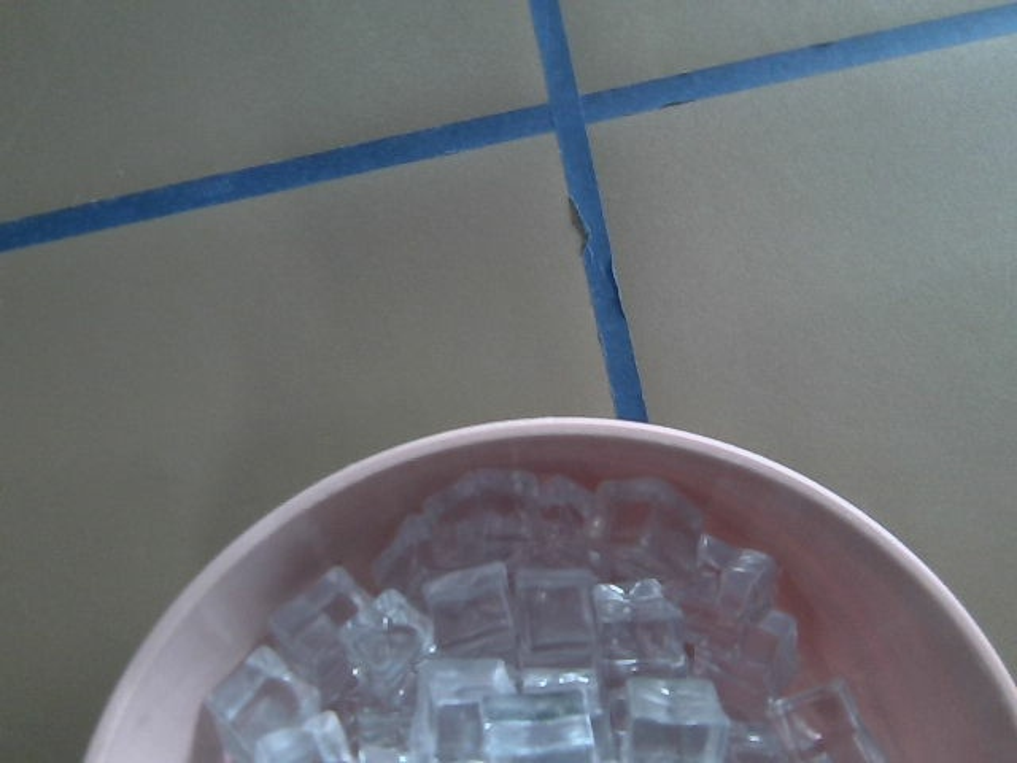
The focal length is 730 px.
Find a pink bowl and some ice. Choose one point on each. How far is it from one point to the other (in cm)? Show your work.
Pink bowl: pixel (884, 627), depth ≈ 17.3 cm
Ice: pixel (259, 700), depth ≈ 18.7 cm
Gap across the image ≈ 15.4 cm
Depth gap = 18.7 - 17.3 = 1.4 cm
Straight-line distance = √(gap across the image² + depth gap²) = √(15.4² + 1.4²) = 15.5 cm
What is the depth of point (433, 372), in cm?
24.9
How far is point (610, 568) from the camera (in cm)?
19.8
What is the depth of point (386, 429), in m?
0.248
